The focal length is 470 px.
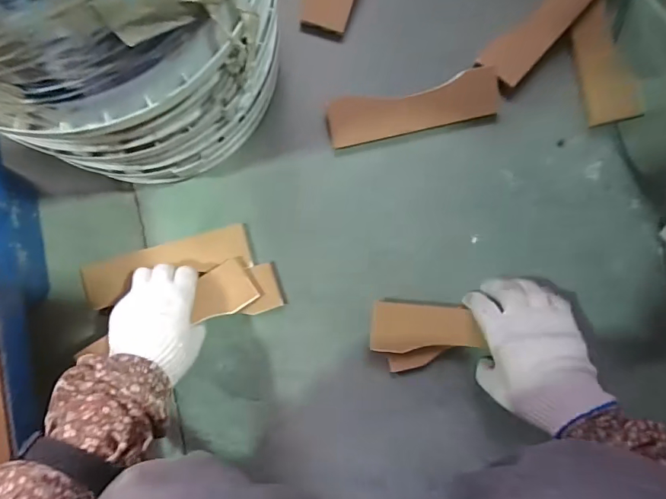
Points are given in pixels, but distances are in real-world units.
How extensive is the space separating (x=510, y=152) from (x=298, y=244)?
10.59 inches

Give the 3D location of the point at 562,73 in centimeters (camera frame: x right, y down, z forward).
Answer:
(25.5, -19.8, 56.0)

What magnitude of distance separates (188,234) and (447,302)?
31.2 centimetres

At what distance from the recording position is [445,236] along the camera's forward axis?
566mm

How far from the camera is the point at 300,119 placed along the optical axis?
542 mm

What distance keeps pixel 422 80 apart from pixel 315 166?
0.158 meters

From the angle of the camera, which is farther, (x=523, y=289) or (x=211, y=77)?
(x=523, y=289)

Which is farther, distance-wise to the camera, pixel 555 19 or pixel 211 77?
pixel 555 19

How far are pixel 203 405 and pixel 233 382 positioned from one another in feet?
0.145

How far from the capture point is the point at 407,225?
1.859 ft

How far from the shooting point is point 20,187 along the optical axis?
1.630 feet

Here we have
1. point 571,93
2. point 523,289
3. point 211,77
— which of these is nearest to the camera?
point 211,77

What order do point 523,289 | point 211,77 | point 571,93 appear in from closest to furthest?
point 211,77 → point 523,289 → point 571,93

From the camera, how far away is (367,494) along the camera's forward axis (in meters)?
0.533

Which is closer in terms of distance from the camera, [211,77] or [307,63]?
[211,77]

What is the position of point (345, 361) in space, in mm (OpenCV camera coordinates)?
(13, 132, 550)

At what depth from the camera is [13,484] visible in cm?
29.6

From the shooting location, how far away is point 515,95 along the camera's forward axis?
561 millimetres

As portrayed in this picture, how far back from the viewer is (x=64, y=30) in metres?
0.208

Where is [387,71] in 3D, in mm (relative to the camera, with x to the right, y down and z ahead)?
(61, -206, 555)

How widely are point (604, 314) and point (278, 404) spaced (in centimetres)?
39.1

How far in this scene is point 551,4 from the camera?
55.8 centimetres

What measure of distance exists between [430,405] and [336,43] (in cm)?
43.6
